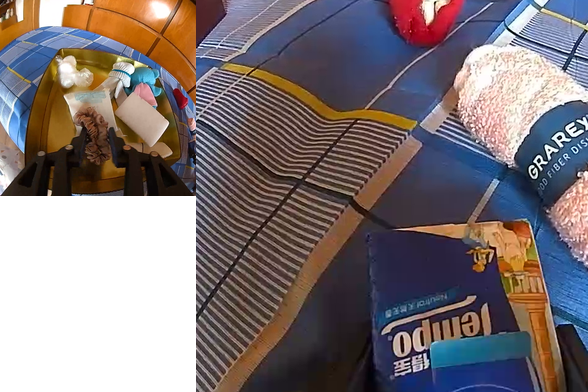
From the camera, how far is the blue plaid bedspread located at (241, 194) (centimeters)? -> 17
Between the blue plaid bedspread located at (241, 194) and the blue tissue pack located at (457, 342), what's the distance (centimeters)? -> 12
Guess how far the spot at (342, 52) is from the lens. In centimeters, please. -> 22
